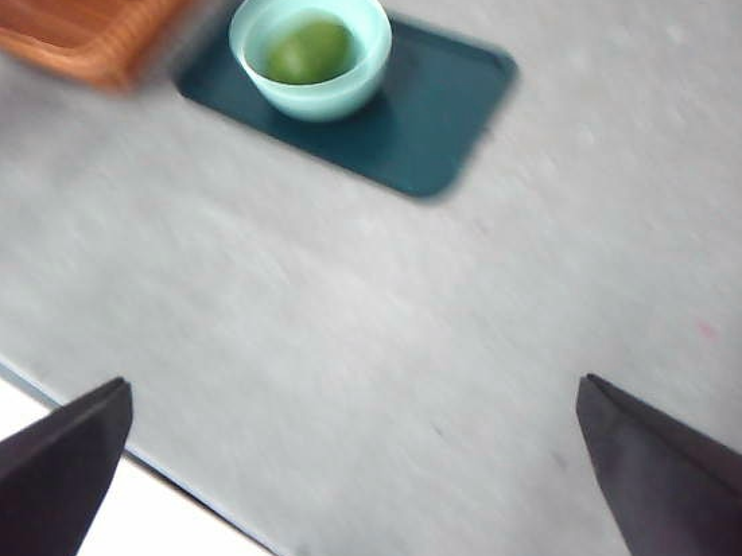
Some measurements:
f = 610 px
Could you tell me how far to the left or right the teal bowl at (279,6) is from the fingers (mm)? Roughly is fine. 61 mm to the left, roughly.
what's the forward distance to the teal bowl from the fingertips along the approach axis
Answer in mm. Roughly is fine. 434 mm ahead.
vertical offset, wrist-cam image, gripper line to the teal bowl
Answer in mm. Roughly is fine. Target offset 78 mm up.
